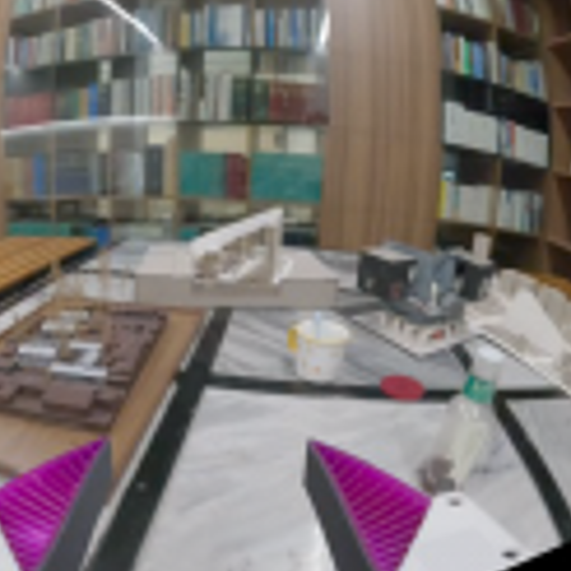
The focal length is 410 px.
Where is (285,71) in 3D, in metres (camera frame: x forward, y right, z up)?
(2.241, 0.049, 1.297)

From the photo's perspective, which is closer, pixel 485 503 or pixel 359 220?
pixel 485 503

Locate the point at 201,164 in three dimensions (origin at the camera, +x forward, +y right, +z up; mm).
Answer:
(2404, -498, 752)

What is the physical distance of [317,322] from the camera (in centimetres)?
77.7

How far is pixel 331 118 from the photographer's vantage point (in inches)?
90.97

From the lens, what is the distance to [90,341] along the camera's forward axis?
704 millimetres

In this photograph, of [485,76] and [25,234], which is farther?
[25,234]

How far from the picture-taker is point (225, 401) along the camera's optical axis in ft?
2.143

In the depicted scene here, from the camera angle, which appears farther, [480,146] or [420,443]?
[480,146]

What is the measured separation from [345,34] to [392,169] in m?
0.895

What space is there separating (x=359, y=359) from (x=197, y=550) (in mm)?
554

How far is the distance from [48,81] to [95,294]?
2.135 metres

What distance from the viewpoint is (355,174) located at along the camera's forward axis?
94.61 inches

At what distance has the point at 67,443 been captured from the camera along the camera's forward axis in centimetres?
47.9

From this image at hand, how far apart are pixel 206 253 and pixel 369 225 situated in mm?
1676

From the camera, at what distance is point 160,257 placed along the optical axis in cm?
116.3

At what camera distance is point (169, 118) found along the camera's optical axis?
7.609ft

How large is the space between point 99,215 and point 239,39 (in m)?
1.492

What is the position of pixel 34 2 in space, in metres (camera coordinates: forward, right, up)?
(1.973, -1.692, 2.123)

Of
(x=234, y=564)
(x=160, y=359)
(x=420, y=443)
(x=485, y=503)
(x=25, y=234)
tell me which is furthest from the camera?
(x=25, y=234)

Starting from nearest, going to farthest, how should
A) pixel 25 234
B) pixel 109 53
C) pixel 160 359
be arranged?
pixel 160 359
pixel 109 53
pixel 25 234

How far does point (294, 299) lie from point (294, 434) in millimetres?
533

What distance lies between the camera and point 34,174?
239.6 centimetres
